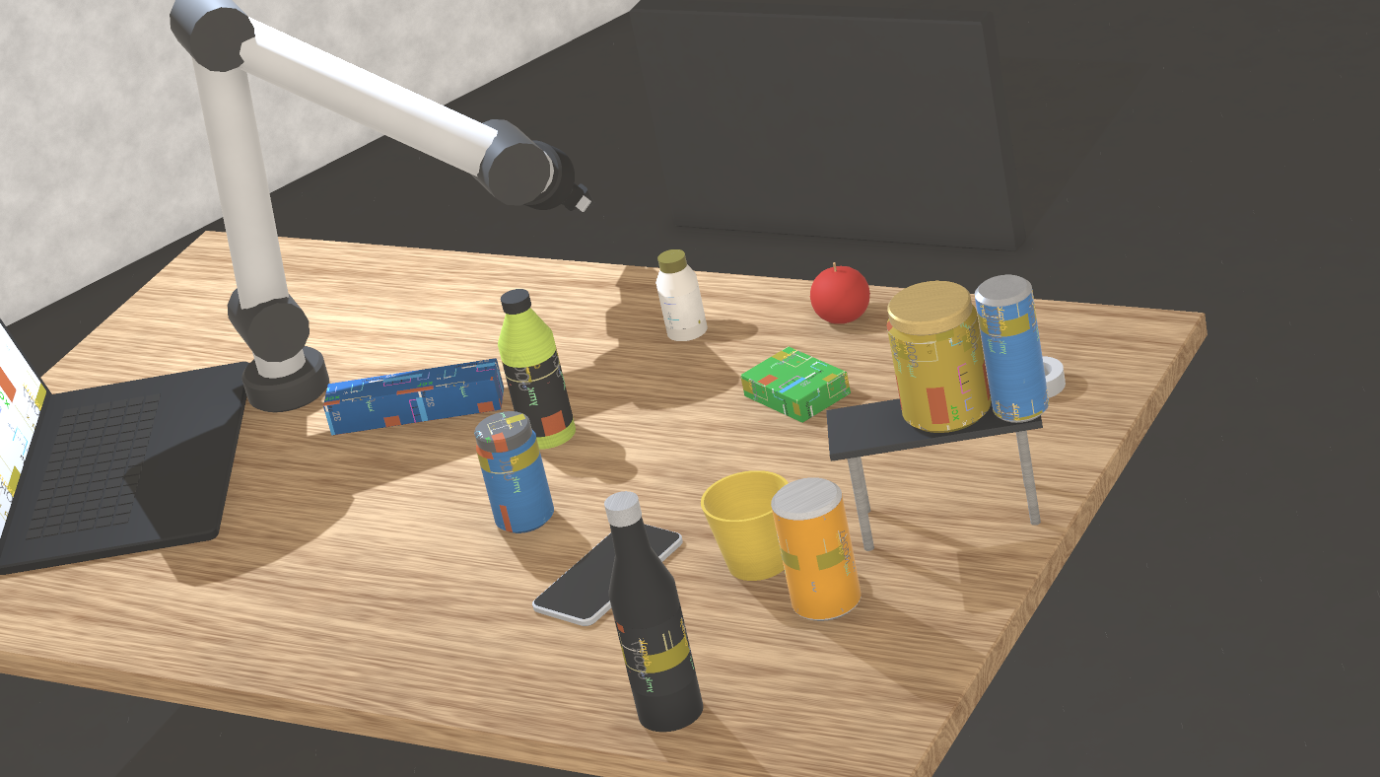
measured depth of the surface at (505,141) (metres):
3.26
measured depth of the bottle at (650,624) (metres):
2.73
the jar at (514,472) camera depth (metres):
3.08
